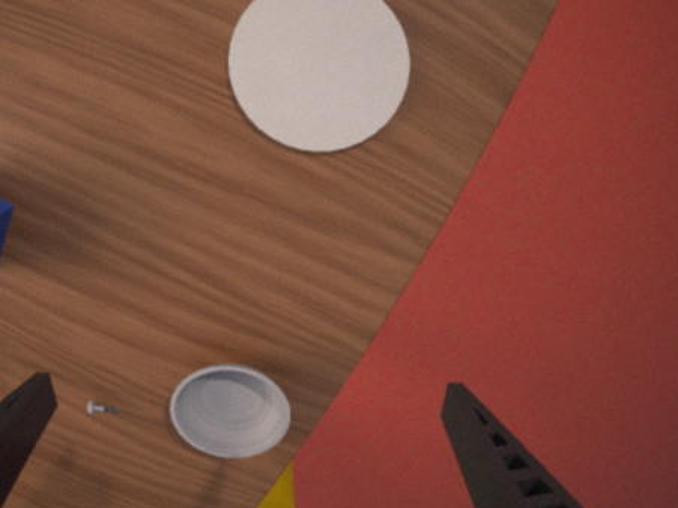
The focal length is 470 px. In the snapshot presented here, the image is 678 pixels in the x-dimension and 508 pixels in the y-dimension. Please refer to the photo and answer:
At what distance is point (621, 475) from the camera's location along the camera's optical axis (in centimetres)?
177.2

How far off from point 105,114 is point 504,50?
233 millimetres

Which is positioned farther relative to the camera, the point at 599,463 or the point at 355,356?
the point at 599,463

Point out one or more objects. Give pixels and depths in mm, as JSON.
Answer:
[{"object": "coaster", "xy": [319, 65], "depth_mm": 240}, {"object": "bolt", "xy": [101, 408], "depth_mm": 295}, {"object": "bowl", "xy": [230, 411], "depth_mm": 310}]

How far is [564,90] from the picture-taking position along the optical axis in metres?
1.13

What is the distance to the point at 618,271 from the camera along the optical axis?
53.28 inches

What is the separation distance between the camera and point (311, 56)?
0.779 ft

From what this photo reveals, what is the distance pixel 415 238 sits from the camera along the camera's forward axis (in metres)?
0.29

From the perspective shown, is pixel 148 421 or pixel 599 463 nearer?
pixel 148 421

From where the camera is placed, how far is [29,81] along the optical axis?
221 mm

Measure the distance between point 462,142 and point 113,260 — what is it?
22.1 centimetres

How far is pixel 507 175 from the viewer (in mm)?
1192

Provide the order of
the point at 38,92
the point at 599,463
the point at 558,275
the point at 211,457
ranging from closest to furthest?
the point at 38,92, the point at 211,457, the point at 558,275, the point at 599,463

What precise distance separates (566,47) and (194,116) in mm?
1189

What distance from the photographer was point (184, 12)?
22.3cm

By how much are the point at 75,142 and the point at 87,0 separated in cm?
8.3

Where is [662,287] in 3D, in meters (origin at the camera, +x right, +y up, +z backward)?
(1.145, -0.114, -1.410)

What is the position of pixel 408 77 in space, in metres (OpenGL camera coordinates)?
(0.039, 0.097, -0.248)
